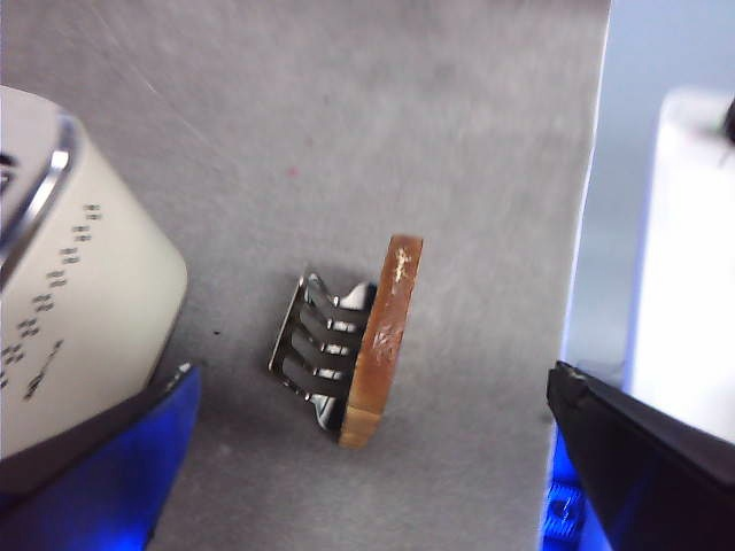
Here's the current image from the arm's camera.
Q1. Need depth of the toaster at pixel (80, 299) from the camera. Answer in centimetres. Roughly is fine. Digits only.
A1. 28

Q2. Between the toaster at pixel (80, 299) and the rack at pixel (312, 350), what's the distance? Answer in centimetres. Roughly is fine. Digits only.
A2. 16

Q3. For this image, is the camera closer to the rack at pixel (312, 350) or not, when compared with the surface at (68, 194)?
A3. no

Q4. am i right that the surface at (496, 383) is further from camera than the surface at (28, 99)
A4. yes

